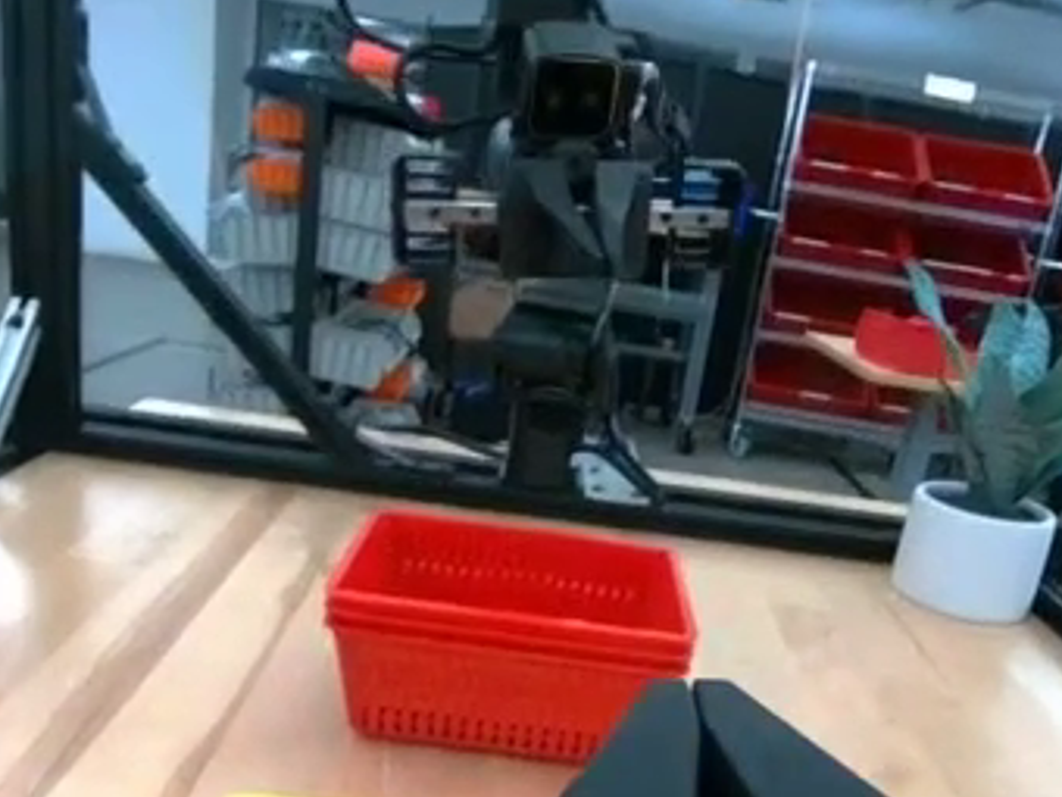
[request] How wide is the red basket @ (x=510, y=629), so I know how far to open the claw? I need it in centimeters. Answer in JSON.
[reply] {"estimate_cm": 14.8}
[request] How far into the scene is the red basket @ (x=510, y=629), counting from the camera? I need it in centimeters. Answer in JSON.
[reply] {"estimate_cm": 41.4}
